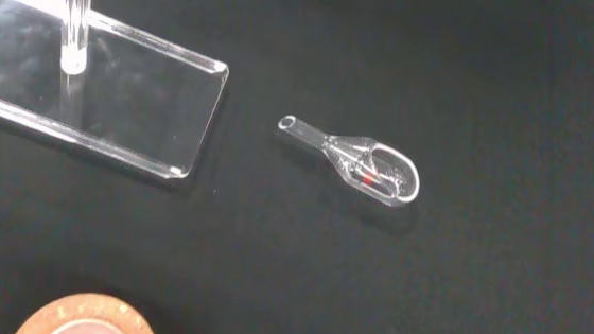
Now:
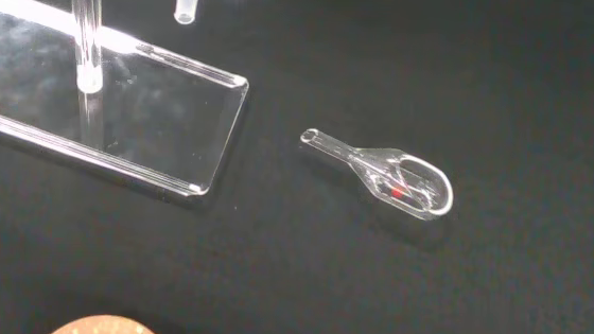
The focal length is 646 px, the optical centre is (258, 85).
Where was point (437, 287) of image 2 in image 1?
[403, 269]
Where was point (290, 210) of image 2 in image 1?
[266, 194]
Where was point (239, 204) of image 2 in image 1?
[218, 187]
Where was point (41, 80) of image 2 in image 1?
[24, 59]
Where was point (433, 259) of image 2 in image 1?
[399, 243]
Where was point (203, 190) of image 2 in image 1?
[183, 173]
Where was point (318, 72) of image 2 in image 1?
[296, 61]
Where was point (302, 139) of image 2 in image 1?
[280, 126]
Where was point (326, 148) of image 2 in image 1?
[302, 136]
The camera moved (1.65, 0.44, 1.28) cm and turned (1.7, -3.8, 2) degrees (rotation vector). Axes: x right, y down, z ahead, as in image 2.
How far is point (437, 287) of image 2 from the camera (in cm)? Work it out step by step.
In image 1: (403, 269)
Lens distortion: small
With the camera's turn undone = (403, 269) rotated by (-1.7, 3.8, -2) degrees = (457, 287)
Disparity in x = 457 - 437 = 20 px
Pixels from centre = 457 - 258 = 199 px
Depth = (focal length · move right - pixels from centre · move ahead) / disparity = (646 · 1.65 - 199 · 1.28) / 20 = (1065.9 - 254.72) / 20 = 811.18 / 20 = 40.6 cm
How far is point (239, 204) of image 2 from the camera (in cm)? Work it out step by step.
In image 1: (218, 187)
Lens distortion: small
With the camera's turn undone = (218, 187) rotated by (-1.7, 3.8, -2) degrees = (265, 207)
Disparity in x = 265 - 239 = 26 px
Pixels from centre = 265 - 258 = 7 px
Depth = (focal length · move right - pixels from centre · move ahead) / disparity = (646 · 1.65 - 7 · 1.28) / 26 = (1065.9 - 8.96) / 26 = 1056.94 / 26 = 40.7 cm
